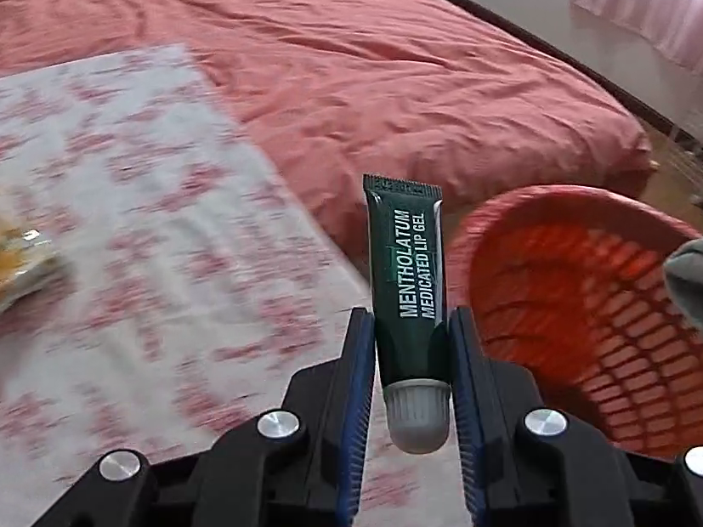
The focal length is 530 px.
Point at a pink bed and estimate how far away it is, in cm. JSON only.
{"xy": [290, 49], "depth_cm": 113.6}
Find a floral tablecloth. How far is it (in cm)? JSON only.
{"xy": [145, 321], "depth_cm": 23.6}
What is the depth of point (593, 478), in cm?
6.1
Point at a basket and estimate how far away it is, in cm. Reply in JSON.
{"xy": [553, 270], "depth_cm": 46.7}
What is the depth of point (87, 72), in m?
0.408
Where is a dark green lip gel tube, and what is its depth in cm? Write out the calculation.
Position in the image: (409, 274)
Endpoints: (374, 316), (446, 310)
Apparent size = √((446 - 374)² + (316 - 310)²) = 72 px
Real size ≈ 1.7 cm
Distance = focal length × real size / apparent size = 530 × 1.7 / 72 = 12.5 cm
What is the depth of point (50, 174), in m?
0.298
